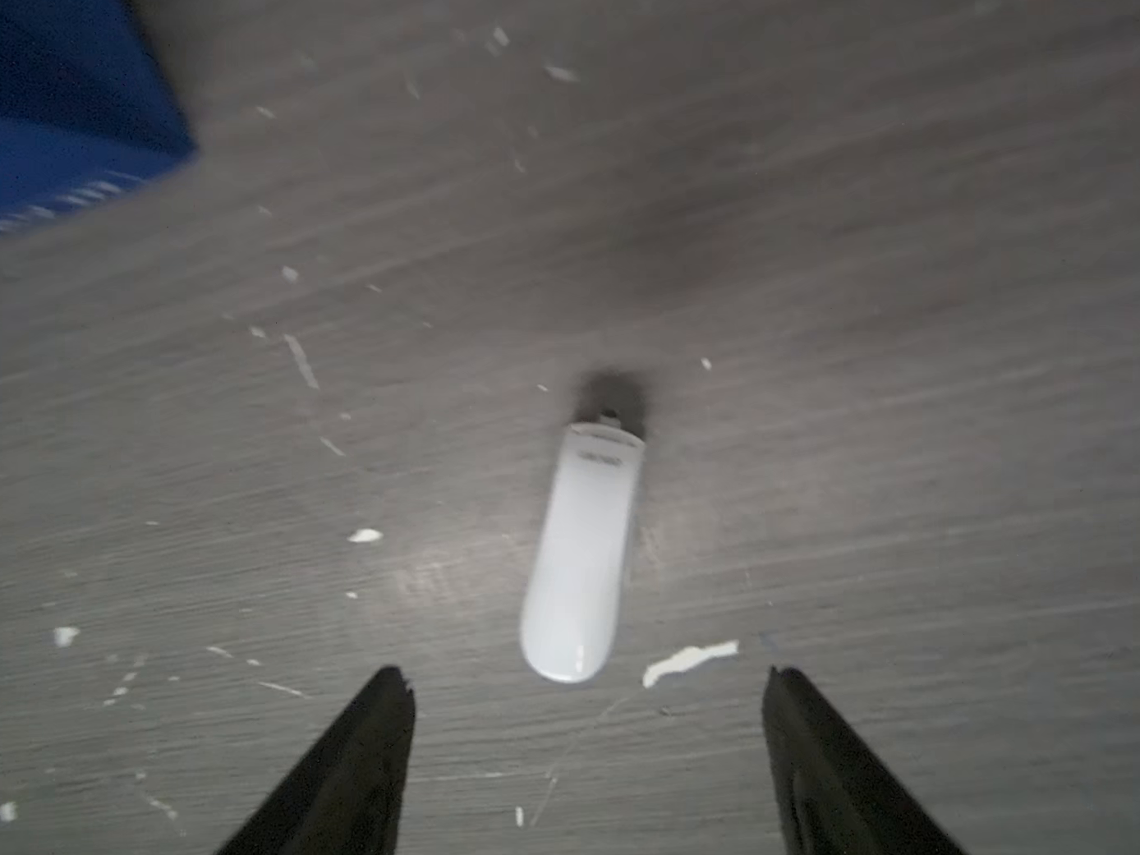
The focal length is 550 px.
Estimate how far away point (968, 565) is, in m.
0.16
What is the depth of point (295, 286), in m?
0.17
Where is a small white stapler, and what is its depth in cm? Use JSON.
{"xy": [582, 555], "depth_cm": 14.0}
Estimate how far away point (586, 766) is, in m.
0.20
